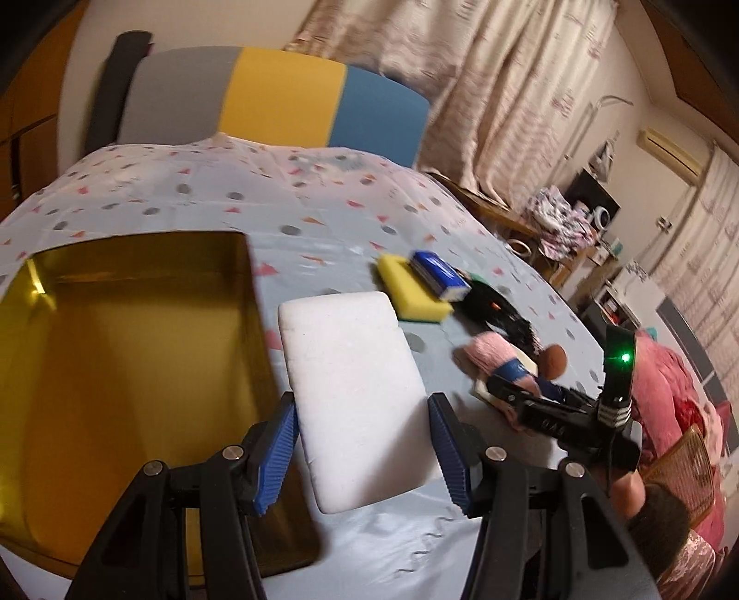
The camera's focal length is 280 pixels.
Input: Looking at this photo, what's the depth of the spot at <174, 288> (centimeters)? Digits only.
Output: 23.8
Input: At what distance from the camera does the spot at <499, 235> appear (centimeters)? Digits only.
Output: 118.8
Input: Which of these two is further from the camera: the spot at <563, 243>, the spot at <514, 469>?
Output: spot at <563, 243>
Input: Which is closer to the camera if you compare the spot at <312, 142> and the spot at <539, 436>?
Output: spot at <539, 436>
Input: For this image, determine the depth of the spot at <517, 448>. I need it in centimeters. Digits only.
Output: 24.8
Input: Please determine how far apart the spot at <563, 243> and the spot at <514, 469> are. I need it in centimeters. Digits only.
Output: 191.0
